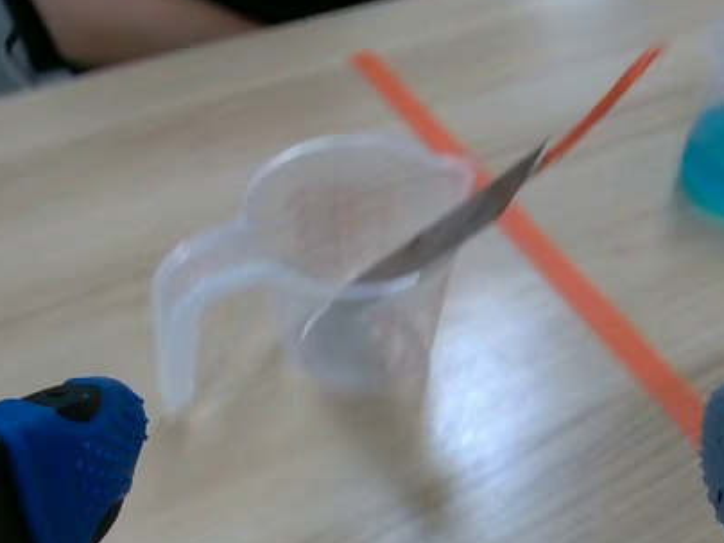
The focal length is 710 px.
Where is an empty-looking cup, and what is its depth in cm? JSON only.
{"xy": [336, 201], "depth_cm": 32.5}
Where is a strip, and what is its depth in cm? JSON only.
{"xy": [615, 328], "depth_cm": 35.9}
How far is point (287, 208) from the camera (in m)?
0.316
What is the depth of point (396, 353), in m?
0.314
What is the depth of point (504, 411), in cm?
33.0
